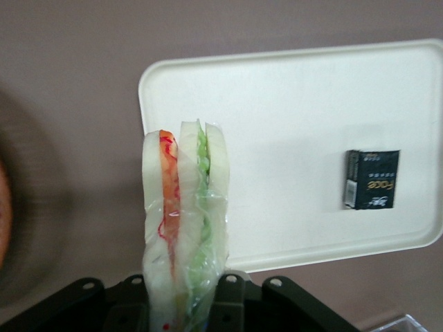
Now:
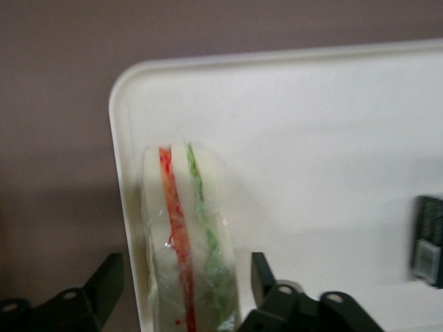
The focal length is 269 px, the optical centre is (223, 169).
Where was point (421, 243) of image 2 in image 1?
[348, 181]
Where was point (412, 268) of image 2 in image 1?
[344, 200]
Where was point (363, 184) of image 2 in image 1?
[310, 142]
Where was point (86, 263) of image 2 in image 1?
[123, 199]
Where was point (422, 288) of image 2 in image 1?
[351, 213]
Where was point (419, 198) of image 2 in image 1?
[347, 151]
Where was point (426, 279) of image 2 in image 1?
[350, 205]
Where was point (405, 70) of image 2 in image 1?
[336, 65]
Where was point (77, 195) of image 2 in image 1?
[117, 151]
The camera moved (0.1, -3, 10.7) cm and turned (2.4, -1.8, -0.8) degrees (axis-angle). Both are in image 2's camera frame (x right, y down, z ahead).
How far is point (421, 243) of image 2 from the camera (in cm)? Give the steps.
Match in image 1: (348, 181)
Lens distortion: small
With the camera's turn undone = (348, 181) rotated by (-2.4, 1.8, 0.8) degrees = (359, 194)
Disparity in x = 359 - 421 = -62 px
Pixels from centre = 359 - 223 = 136 px
Depth = (focal length * move right - pixels from centre * move ahead) / disparity = (269 * 0.1 - 136 * 10.7) / (-62) = (26.9 - 1455.2) / (-62) = -1428.3 / (-62) = 23.0 cm
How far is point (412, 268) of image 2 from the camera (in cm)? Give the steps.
Match in image 1: (344, 200)
Lens distortion: small
With the camera's turn undone = (344, 200) rotated by (-2.4, 1.8, 0.8) degrees = (355, 214)
Disparity in x = 355 - 412 = -57 px
Pixels from centre = 355 - 223 = 132 px
Depth = (focal length * move right - pixels from centre * move ahead) / disparity = (269 * 0.1 - 132 * 10.7) / (-57) = (26.9 - 1412.4) / (-57) = -1385.5 / (-57) = 24.3 cm
